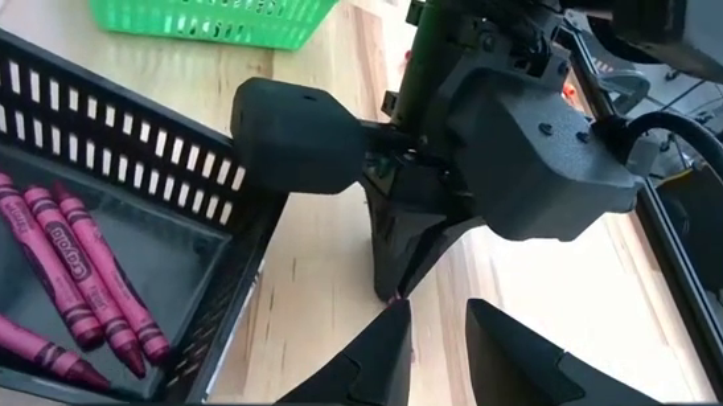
Prompt: For the TCP to reach the green tray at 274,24, what translation is needed in the TCP frame (millimeters)? Roughly is fine.
Response: Left 98 mm, then up 92 mm, then forward 221 mm

Prompt: I want to touch the black basket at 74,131. How should I move, in my own frame (millimeters)? Roughly is fine.
Response: Left 151 mm, then up 36 mm, then forward 89 mm

Prompt: How far forward, along the gripper's axis, is the magenta crayon at 89,233 from the tips of the jaws (millimeters)? Roughly is fine.
Response: 75 mm

Prompt: Which way must you shift to be aligned with the magenta crayon at 89,233: left or right?
Response: Left

